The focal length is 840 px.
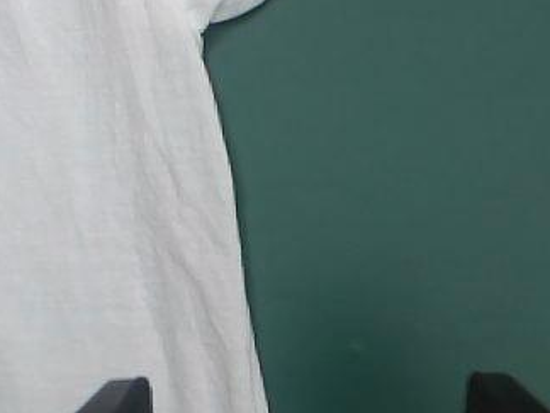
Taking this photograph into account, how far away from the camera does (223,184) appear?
1.029 feet

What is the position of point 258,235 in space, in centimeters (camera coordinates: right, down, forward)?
(-0.6, 1.1, 31.5)

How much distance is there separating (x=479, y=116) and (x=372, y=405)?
0.375 feet

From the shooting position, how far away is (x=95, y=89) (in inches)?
12.66

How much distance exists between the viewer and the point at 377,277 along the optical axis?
1.014ft

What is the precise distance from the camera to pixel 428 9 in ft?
1.056

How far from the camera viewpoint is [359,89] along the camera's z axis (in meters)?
0.320

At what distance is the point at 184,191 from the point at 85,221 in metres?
0.039

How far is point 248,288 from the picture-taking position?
1.023ft

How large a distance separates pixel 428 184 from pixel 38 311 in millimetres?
153

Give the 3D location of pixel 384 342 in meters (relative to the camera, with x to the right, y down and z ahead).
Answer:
(0.040, 0.050, 0.305)

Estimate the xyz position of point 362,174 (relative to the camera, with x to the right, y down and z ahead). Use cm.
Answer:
(3.3, -1.2, 31.5)

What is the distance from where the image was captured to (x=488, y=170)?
311mm

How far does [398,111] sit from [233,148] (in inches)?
2.53

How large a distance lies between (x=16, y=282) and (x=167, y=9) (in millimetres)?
118

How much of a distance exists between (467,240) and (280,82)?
0.093m

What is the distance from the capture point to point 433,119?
316mm

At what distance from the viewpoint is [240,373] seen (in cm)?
29.5
